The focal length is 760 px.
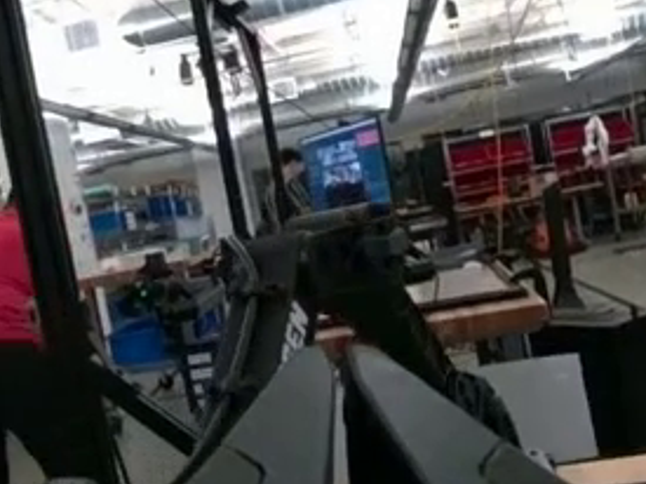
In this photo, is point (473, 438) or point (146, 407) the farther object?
point (146, 407)

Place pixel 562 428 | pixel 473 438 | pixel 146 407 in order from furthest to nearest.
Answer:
pixel 562 428, pixel 146 407, pixel 473 438

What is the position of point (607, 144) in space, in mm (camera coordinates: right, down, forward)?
(2116, -728, 5934)

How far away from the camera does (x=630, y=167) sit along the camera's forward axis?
6035 mm

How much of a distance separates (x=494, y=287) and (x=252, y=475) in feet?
7.684

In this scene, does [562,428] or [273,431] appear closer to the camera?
[273,431]

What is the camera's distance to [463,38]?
5.897 m

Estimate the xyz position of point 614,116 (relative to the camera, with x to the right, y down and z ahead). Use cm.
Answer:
(220.4, -95.5, 604.2)

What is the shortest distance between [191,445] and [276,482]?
2.380 feet

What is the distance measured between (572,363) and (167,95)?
4329 mm

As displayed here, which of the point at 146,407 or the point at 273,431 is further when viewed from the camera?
the point at 146,407

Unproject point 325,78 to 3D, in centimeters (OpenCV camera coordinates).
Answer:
(0.2, -121.3, 573.1)

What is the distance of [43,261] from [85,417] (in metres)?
0.163

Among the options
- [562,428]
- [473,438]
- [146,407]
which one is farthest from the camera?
[562,428]

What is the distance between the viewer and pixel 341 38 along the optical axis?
5.678 m

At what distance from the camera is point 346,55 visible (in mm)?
5710

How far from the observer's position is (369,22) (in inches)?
223.12

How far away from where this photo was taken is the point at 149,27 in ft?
17.999

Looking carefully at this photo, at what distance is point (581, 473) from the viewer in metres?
0.833

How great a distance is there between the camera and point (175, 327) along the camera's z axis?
8.209 feet

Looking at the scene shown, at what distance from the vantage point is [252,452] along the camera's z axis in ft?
0.240

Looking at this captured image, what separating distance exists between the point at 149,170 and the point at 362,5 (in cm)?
199.3

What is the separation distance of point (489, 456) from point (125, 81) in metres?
5.771
